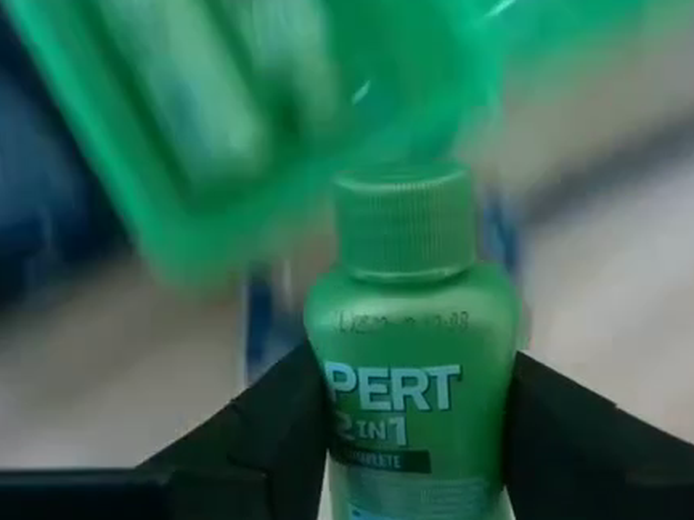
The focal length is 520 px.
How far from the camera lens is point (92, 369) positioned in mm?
196

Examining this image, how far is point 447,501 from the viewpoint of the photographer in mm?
85

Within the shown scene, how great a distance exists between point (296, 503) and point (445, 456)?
0.03 metres

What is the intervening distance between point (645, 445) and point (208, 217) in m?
0.12

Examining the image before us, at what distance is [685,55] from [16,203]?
0.27 meters

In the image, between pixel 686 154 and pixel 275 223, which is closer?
pixel 275 223

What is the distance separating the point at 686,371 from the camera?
223 mm

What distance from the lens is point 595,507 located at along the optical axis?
0.06 metres

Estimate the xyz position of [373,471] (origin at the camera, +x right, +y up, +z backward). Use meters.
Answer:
(0.004, -0.035, -0.086)

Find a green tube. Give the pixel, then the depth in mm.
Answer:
(407,381), 81 mm

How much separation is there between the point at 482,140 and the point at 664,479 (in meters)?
0.17

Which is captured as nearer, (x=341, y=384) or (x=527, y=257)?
(x=341, y=384)

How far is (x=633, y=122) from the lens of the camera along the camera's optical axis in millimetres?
217

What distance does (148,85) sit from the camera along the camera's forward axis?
0.558 feet

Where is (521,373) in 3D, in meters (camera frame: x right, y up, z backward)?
(0.030, -0.019, -0.087)

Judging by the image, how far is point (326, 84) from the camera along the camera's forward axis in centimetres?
17.7

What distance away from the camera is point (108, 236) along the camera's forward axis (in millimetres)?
188

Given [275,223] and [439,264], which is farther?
[275,223]
